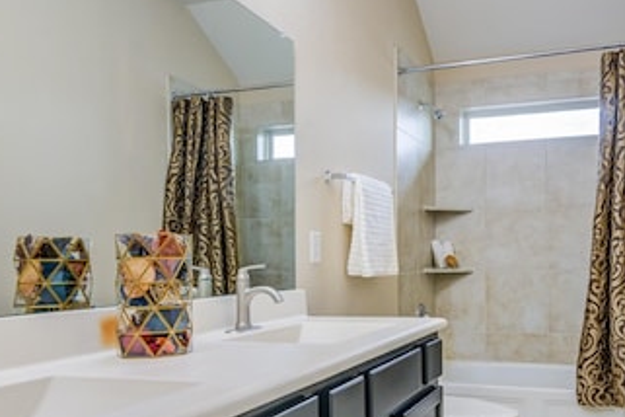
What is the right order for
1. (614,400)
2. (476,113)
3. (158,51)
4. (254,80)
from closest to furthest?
(158,51)
(254,80)
(614,400)
(476,113)

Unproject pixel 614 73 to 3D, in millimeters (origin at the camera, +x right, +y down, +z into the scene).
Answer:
(1506, -679, 2756)

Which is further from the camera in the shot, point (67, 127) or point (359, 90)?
point (359, 90)

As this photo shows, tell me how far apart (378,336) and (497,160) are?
2.37 metres

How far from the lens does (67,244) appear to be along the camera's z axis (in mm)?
1281

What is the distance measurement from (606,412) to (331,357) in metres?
2.16

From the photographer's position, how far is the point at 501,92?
3539mm

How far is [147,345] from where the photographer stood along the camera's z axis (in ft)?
4.09

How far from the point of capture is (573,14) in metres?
3.17

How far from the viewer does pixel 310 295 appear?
2133 mm

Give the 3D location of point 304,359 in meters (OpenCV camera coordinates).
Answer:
(-0.01, 0.29, 1.13)

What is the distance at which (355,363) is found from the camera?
1.24 m

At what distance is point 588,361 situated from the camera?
2662 millimetres

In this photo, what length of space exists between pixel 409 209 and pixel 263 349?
2066 mm

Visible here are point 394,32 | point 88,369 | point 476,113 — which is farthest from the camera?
point 476,113

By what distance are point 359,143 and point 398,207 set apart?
545 millimetres

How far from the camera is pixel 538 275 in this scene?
3383 mm

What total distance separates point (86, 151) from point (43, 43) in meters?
0.22

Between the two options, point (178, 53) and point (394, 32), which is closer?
point (178, 53)

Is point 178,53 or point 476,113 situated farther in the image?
point 476,113

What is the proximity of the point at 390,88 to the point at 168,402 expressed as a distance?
2.36 m

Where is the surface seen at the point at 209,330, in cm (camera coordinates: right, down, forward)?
(-27, 33, 163)

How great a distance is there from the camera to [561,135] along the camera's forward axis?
339 centimetres
